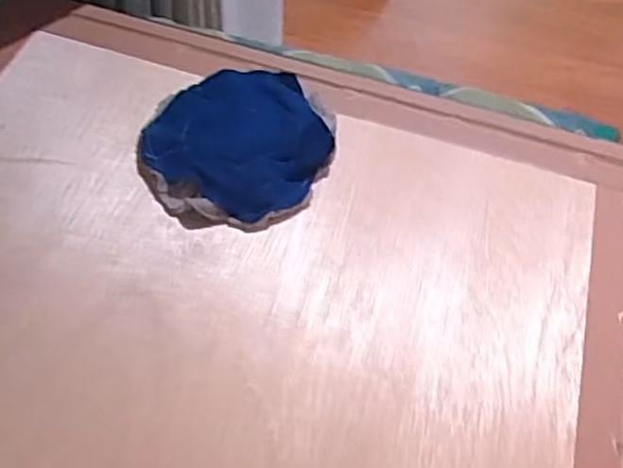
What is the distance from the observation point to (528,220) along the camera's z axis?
550mm

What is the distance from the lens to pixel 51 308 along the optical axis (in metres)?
0.458

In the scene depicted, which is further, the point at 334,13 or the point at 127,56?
the point at 334,13

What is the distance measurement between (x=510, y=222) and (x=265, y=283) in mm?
202

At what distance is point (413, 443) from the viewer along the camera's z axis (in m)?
0.444

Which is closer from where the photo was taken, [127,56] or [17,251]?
[17,251]

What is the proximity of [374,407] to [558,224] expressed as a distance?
0.218 m

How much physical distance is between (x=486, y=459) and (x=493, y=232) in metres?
0.175

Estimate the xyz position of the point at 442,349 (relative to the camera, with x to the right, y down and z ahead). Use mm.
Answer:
(91, 80, 482)

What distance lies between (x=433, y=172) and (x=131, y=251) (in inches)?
9.86

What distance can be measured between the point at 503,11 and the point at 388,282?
171.1cm

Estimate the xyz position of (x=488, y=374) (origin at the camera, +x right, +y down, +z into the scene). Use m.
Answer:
(0.120, 0.096, 0.477)

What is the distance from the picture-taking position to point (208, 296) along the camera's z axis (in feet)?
1.580

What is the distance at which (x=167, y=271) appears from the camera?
0.488 metres

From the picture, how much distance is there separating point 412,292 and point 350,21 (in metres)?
1.537

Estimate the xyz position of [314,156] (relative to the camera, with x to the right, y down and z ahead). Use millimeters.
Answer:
(2, -62, 549)

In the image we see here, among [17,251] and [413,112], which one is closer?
[17,251]

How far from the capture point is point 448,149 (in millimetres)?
586

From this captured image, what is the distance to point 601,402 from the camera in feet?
1.556

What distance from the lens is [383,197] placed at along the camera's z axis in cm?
54.5

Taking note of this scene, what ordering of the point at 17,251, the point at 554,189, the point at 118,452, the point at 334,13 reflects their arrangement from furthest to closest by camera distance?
1. the point at 334,13
2. the point at 554,189
3. the point at 17,251
4. the point at 118,452

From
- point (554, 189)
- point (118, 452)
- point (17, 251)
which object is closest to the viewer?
point (118, 452)

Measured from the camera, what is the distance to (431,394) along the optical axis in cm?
46.5
